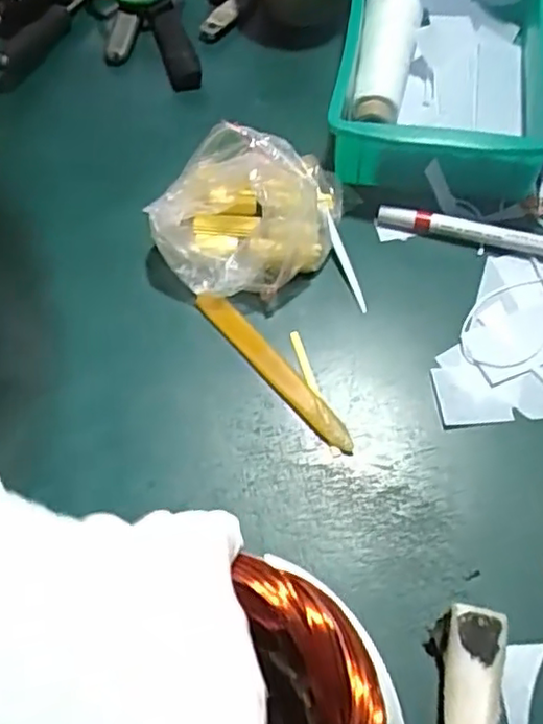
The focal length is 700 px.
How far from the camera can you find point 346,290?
531 millimetres

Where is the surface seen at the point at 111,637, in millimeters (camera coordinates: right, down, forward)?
(-44, 75, 198)

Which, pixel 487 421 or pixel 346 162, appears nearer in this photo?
pixel 487 421

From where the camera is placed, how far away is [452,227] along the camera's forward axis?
53.4 centimetres

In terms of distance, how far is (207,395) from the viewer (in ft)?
1.657

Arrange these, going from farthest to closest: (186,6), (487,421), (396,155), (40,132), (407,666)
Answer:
(186,6)
(40,132)
(396,155)
(487,421)
(407,666)

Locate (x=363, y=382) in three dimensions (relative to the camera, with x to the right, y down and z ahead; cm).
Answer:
(6.5, 1.4, 49.5)

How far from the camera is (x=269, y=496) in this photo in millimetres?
467

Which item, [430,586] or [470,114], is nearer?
[430,586]

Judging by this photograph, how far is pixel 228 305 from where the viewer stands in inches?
20.22

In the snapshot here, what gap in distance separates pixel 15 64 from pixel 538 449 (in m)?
0.548

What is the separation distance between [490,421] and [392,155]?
213mm

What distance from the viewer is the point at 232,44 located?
64.7 centimetres

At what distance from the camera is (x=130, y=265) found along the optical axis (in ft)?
1.825

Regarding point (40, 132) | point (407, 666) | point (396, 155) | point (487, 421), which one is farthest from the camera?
point (40, 132)

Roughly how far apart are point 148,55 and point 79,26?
0.320 feet

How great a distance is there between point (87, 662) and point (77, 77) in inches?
23.08

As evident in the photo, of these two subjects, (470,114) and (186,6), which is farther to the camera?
(186,6)

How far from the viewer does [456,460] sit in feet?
1.535

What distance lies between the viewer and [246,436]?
48.6 centimetres

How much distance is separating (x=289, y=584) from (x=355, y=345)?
26.6 centimetres

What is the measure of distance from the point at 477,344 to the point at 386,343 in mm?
65

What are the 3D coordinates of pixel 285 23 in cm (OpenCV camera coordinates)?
(1.4, -32.1, 63.5)
